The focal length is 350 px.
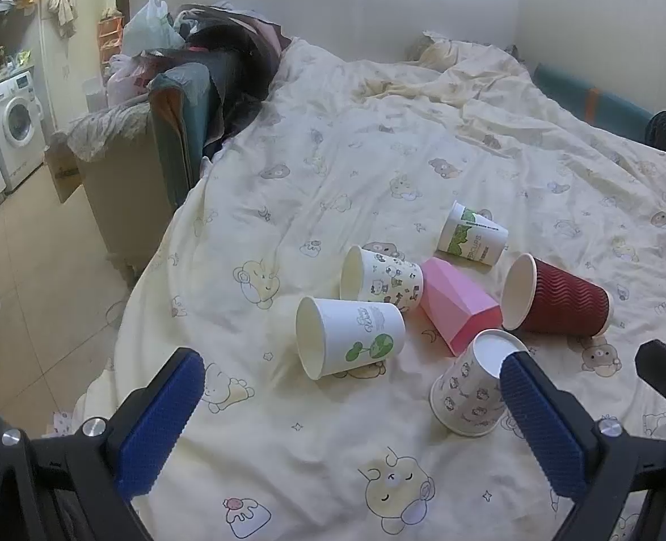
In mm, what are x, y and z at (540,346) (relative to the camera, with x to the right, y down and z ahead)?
(224, 86, 327)

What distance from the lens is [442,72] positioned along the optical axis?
1227mm

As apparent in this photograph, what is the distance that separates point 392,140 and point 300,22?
3.615ft

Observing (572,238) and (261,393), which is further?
(572,238)

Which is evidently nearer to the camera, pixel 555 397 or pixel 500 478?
pixel 555 397

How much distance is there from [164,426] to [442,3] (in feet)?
6.391

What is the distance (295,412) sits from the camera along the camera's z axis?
0.271 m

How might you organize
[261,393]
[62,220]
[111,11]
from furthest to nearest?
[111,11], [62,220], [261,393]

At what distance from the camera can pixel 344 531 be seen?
0.604ft

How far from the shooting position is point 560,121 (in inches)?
34.17

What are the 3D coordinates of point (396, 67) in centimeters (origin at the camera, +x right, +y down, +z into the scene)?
(26.1, -85.3, 127.8)

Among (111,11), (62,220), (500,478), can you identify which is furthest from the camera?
(111,11)

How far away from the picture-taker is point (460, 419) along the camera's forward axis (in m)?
0.247

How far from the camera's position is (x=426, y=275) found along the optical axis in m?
0.352

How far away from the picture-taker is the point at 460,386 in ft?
0.794

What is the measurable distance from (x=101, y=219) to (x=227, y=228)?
74.2 cm

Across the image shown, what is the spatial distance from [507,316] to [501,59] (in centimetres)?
135.5

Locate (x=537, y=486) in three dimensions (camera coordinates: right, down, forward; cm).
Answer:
(16.0, 17.7, 20.4)

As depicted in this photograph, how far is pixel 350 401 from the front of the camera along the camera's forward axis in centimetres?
27.4

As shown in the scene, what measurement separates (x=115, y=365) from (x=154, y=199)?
2.144 feet

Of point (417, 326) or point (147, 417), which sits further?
point (417, 326)

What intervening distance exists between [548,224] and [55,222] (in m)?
1.998

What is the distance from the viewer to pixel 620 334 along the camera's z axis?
12.77 inches
